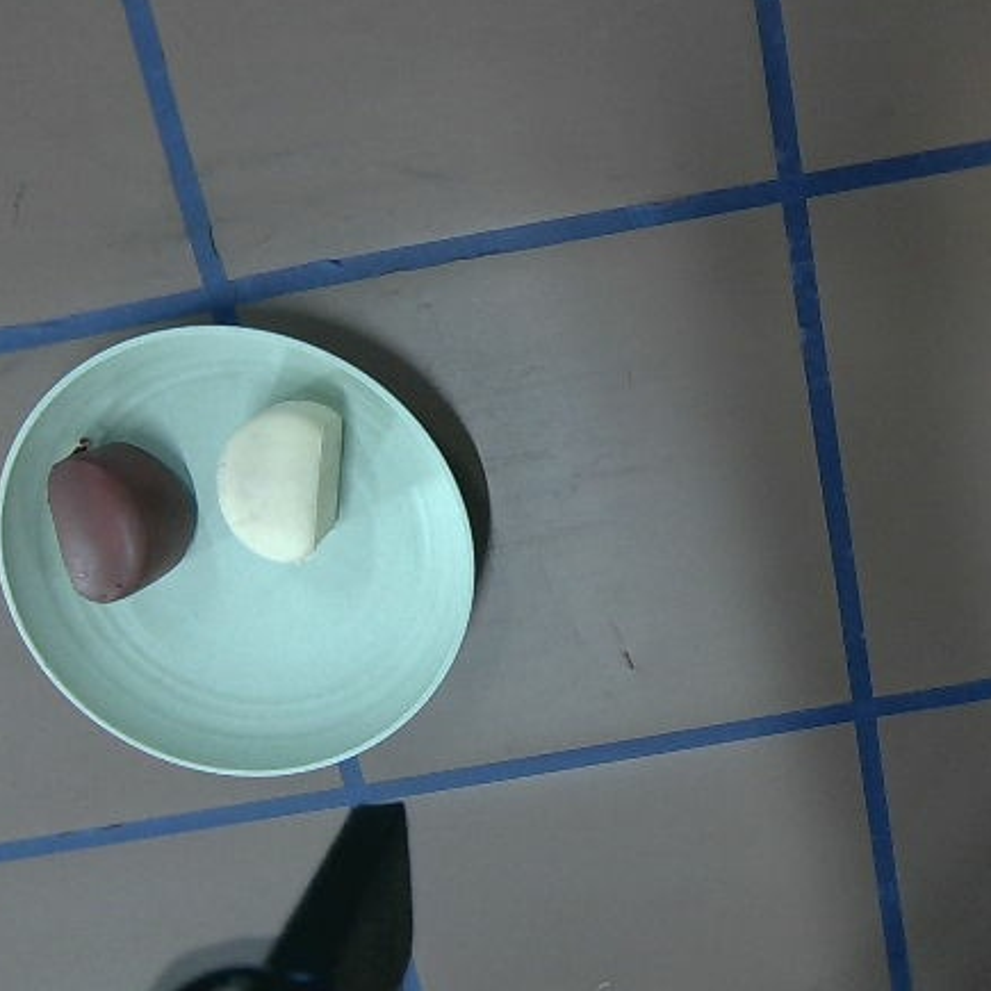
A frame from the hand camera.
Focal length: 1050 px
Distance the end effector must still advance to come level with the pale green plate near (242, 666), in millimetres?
roughly 307 millimetres

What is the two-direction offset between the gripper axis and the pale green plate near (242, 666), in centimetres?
left: 19.2 centimetres; down: 7.3 centimetres

